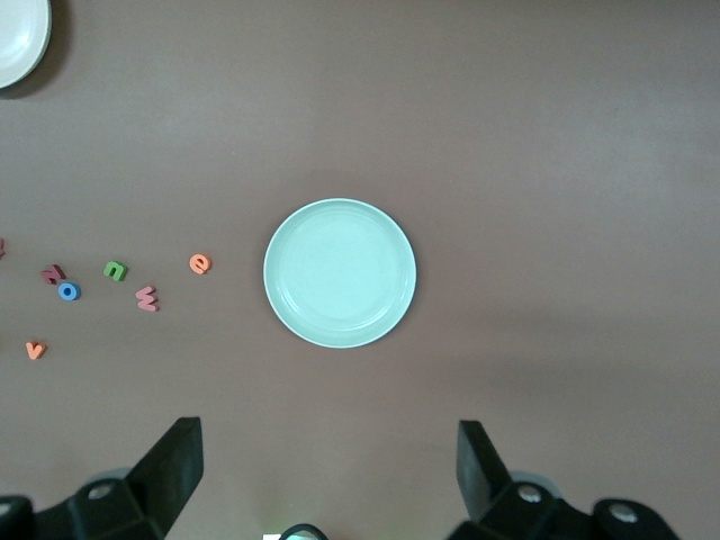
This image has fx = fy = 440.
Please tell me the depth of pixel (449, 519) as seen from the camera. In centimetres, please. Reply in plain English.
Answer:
Roughly 65.6 centimeters from the viewpoint.
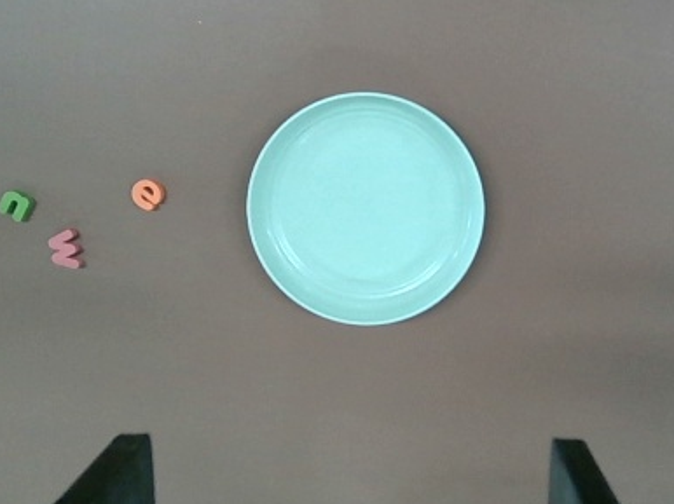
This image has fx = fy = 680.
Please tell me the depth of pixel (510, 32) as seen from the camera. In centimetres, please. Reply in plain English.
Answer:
Roughly 53.5 centimeters from the viewpoint.
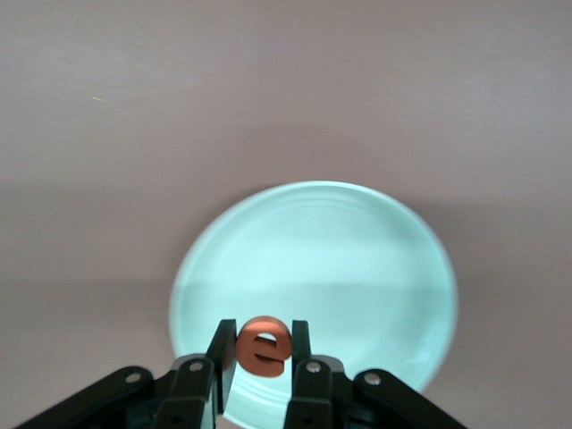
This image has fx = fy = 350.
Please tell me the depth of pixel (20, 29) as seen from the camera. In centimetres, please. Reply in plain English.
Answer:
Roughly 21.5 centimeters from the viewpoint.
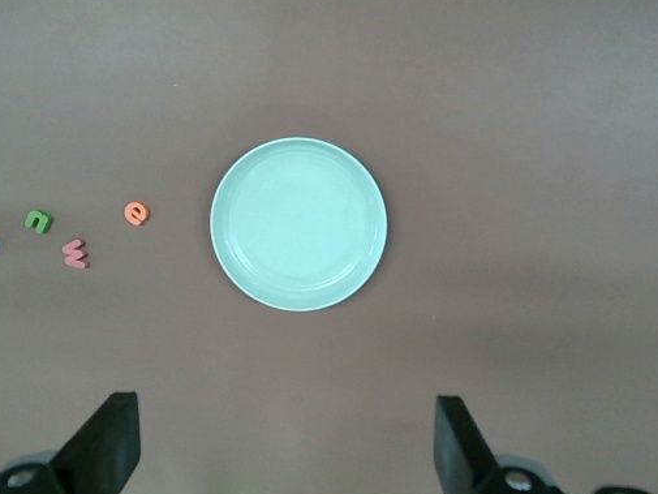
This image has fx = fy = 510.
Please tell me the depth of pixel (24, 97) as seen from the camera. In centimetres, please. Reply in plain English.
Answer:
Roughly 56.5 centimeters from the viewpoint.
